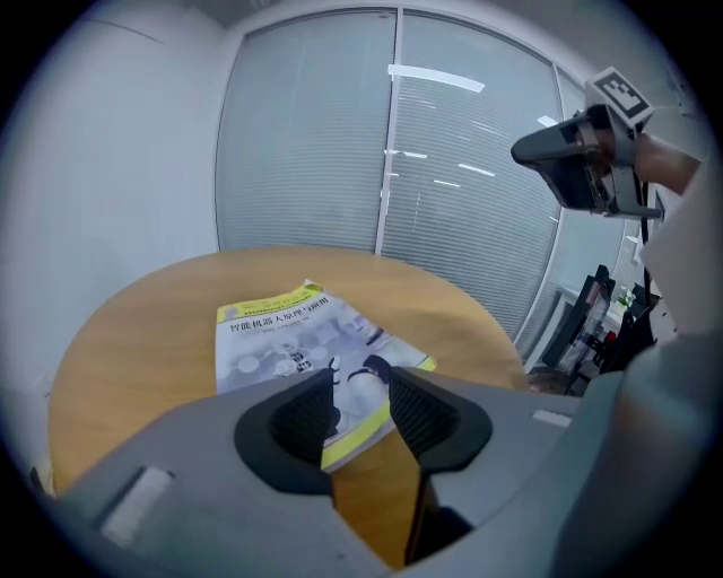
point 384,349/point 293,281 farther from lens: point 293,281
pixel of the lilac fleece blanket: no lilac fleece blanket visible
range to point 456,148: 0.64 m
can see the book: yes
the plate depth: plate not found
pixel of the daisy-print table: can't see any daisy-print table
